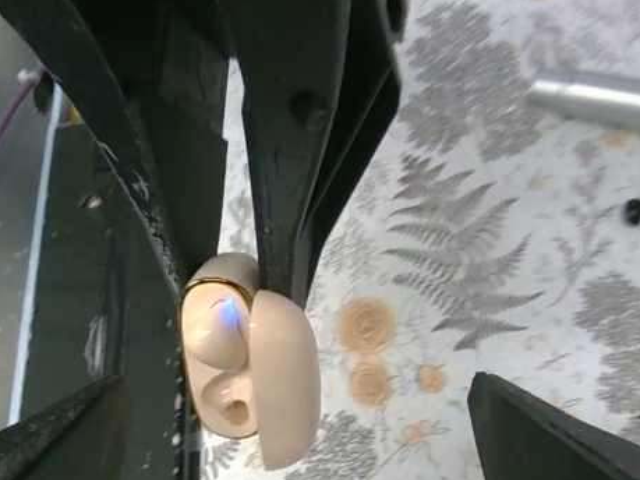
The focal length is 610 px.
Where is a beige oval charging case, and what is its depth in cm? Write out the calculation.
Location: (250, 343)
Edges: (185, 369), (317, 353)
Size in pixels = √((317 − 185)² + (369 − 353)²) = 133 px
Physical size ≈ 3.6 cm
Depth = focal length × physical size ÷ size in pixels = 610 × 3.6 ÷ 133 = 16.5 cm
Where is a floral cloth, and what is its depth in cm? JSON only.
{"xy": [487, 272], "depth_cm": 41.2}
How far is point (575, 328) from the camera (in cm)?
39.0
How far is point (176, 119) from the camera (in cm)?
15.3
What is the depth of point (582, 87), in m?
0.417
